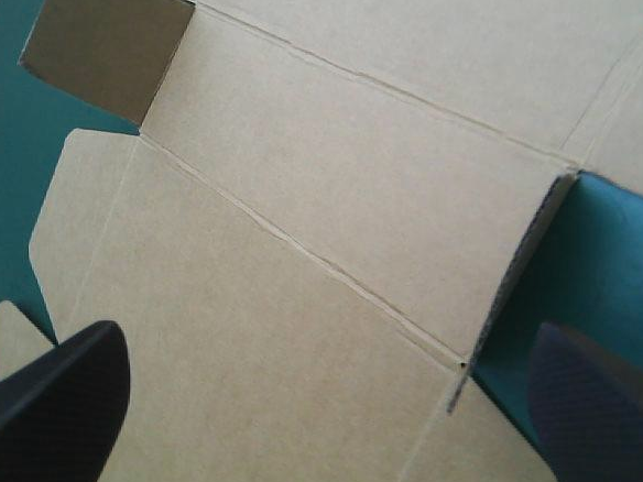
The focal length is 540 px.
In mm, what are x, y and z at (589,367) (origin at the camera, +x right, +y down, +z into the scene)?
(48, 22, 99)

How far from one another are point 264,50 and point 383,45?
0.280 ft

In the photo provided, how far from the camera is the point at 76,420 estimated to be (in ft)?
0.33

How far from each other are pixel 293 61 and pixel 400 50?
0.235ft

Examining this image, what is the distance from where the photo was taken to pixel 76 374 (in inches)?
3.92

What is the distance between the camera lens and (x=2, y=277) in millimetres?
504

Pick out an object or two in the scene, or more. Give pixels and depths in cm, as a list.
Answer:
- box (333, 198): 29.4 cm

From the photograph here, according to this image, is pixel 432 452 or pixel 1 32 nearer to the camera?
pixel 432 452

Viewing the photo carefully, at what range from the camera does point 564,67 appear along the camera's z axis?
226mm

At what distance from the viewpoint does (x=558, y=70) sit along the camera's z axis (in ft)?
0.75

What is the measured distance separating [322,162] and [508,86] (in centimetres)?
10.5

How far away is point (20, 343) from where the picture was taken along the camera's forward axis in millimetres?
470

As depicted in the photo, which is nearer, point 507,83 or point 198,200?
point 507,83

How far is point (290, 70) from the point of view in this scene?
31.8cm

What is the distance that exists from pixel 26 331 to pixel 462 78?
407 mm

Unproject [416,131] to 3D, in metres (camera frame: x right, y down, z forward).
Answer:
(0.047, -0.054, 0.265)

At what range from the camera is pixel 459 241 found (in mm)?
245

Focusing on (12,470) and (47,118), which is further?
(47,118)
